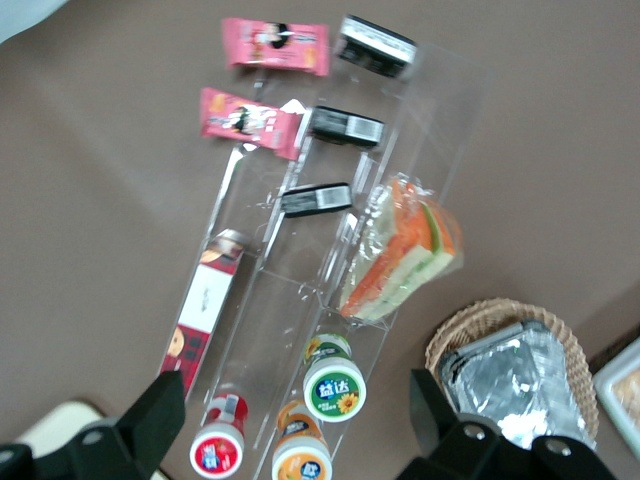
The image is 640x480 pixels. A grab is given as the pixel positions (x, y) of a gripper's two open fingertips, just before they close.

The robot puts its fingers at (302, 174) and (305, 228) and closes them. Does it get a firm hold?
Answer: Yes

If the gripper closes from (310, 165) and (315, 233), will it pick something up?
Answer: Yes

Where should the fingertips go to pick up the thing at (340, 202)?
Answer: [[311, 176], [318, 222]]

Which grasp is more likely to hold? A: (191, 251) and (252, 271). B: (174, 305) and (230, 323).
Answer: B

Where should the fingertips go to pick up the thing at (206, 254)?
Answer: [[180, 300], [230, 316]]

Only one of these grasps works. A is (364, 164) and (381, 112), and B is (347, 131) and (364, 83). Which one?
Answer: A

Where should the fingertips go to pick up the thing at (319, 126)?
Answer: [[338, 154], [348, 106]]

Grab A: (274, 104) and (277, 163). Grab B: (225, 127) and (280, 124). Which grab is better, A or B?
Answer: A

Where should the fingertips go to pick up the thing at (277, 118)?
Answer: [[246, 153], [259, 98]]

